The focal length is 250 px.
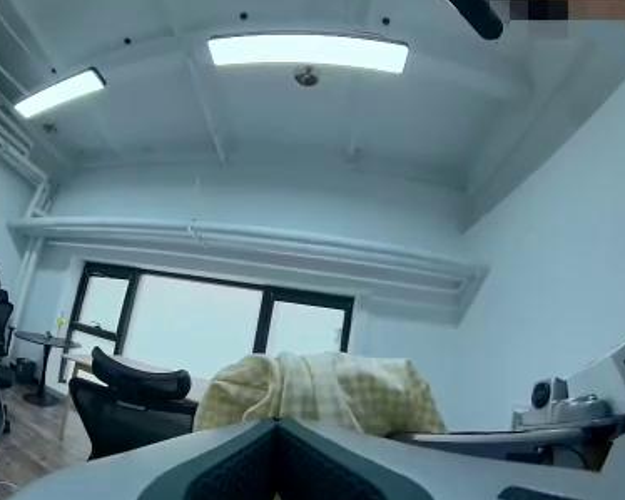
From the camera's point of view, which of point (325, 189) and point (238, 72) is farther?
point (325, 189)

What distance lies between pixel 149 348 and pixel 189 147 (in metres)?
2.64

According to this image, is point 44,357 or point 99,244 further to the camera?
point 99,244

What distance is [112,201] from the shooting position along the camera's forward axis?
108.00 inches

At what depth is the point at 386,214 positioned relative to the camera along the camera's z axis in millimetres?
2787

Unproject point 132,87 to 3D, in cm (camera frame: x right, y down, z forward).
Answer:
(-183.5, -186.9, 215.6)

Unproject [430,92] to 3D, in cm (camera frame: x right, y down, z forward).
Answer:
(112.9, -150.1, 221.1)

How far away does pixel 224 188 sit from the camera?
282.9cm

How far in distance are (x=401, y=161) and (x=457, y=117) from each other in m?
0.81

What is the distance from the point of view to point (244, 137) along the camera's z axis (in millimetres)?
2919

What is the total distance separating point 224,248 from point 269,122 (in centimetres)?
148.8

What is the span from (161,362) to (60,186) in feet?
10.90

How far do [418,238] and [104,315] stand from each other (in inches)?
158.88

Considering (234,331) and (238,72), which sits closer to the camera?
(238,72)

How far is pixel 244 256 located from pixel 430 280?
1.99 metres

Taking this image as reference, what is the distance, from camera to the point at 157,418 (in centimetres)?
62.5

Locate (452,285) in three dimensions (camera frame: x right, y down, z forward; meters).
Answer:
(1.526, 0.337, 2.618)

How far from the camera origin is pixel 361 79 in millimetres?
2203

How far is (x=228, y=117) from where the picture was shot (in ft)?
8.74

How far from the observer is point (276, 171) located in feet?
9.65

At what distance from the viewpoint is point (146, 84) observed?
2.16m
